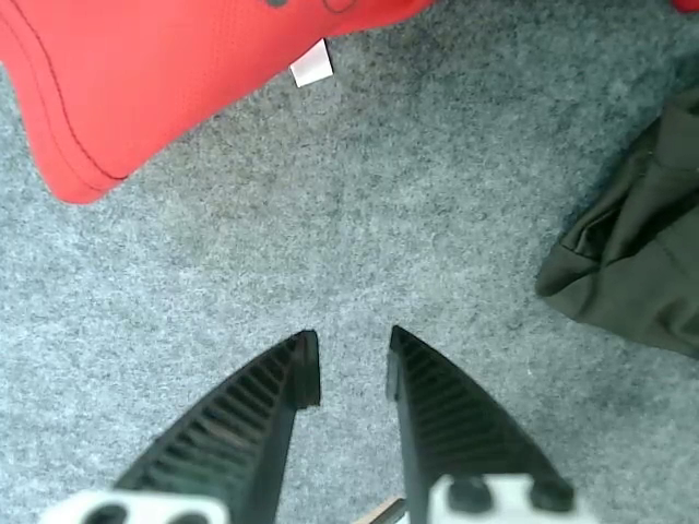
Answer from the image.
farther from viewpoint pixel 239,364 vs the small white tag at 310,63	pixel 239,364
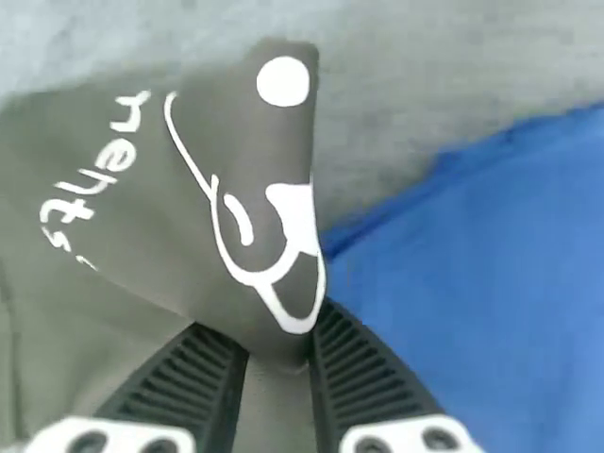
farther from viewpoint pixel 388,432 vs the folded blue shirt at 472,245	folded blue shirt at 472,245
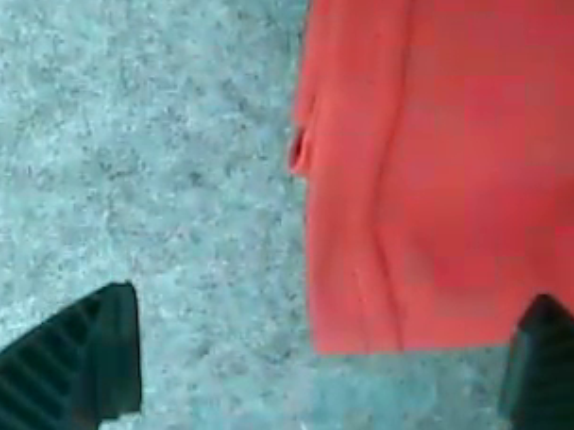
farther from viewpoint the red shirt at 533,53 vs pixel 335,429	pixel 335,429
